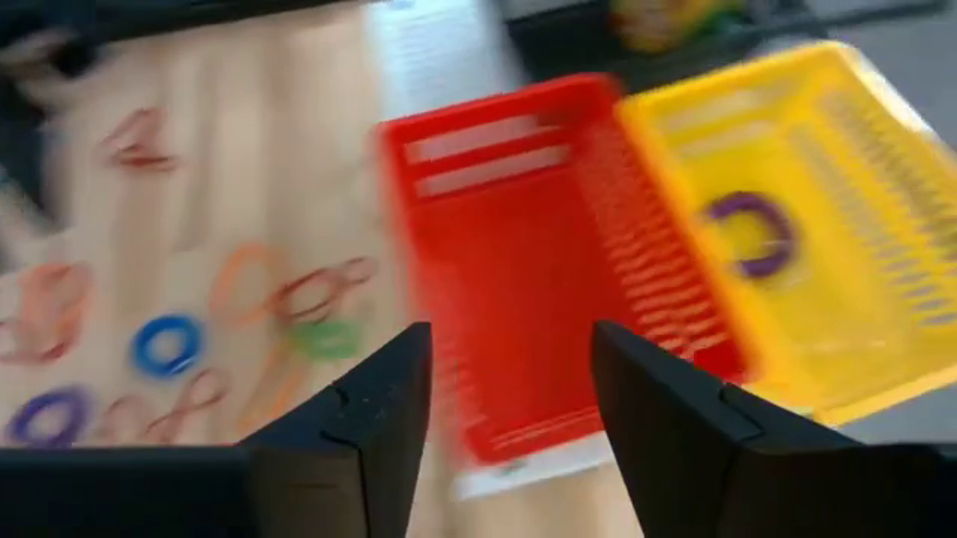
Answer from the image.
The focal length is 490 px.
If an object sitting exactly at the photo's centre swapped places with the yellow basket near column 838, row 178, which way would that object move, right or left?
right

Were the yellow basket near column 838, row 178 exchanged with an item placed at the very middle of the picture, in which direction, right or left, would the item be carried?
right

